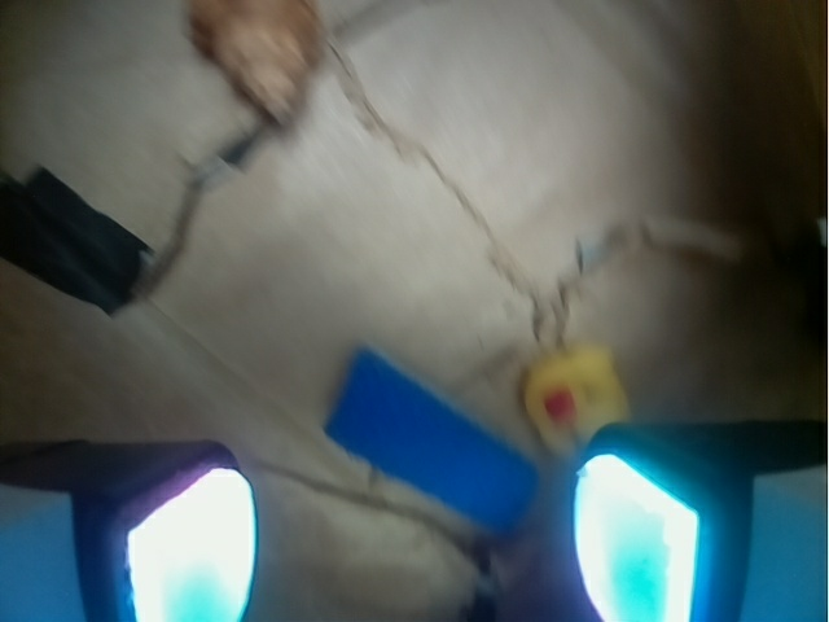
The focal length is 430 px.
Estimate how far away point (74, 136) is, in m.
0.12
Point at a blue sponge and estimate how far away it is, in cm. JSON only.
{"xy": [430, 438], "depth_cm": 12.7}
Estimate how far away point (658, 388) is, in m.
0.14
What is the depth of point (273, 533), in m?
0.15
